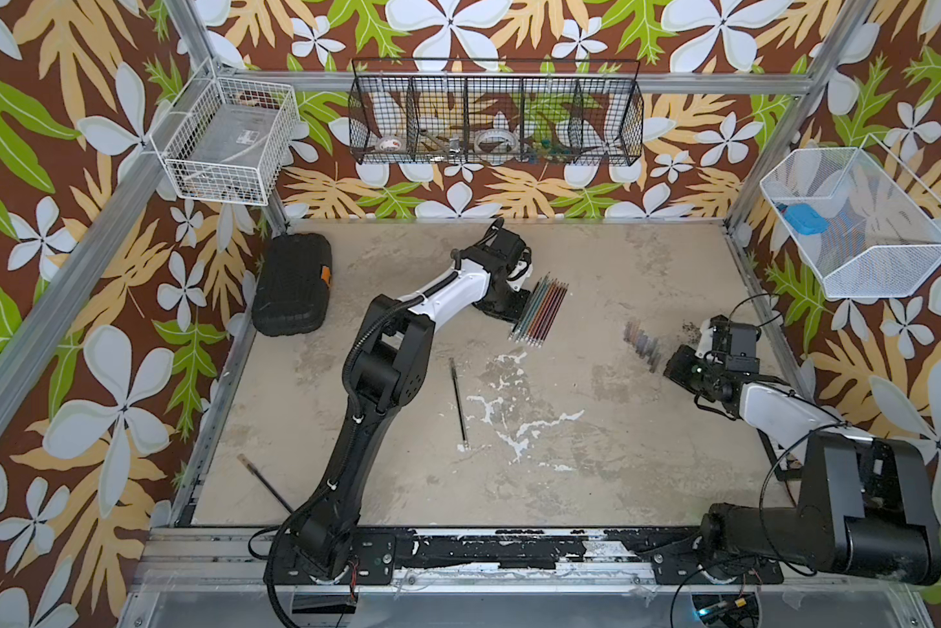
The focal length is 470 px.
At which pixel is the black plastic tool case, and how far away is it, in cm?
(293, 288), 101.9 cm
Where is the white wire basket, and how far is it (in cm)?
(216, 157), 83.0 cm
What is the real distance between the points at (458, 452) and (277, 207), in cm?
76.5
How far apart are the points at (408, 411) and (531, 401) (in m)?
0.240
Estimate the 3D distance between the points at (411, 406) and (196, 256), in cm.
56.9
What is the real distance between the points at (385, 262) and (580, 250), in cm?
48.9
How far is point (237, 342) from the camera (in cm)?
106.7
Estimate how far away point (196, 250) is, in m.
0.920
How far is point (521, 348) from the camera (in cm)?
100.0
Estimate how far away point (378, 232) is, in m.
1.237
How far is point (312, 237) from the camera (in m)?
1.109
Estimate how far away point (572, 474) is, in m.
0.845
